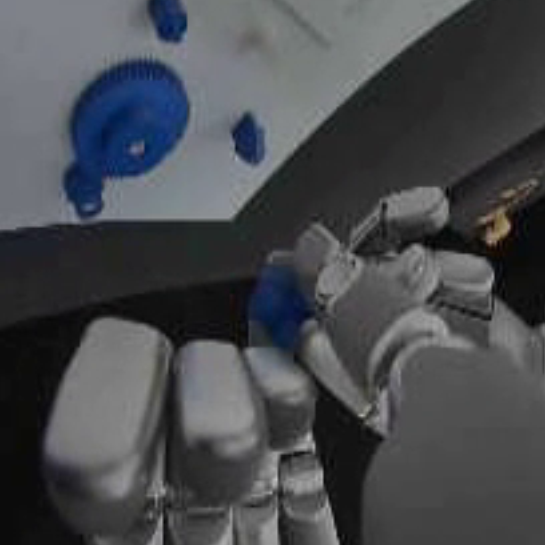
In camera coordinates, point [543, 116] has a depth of 45.4 centimetres.
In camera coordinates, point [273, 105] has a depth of 24.2 centimetres.
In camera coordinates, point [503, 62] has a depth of 29.6 centimetres.
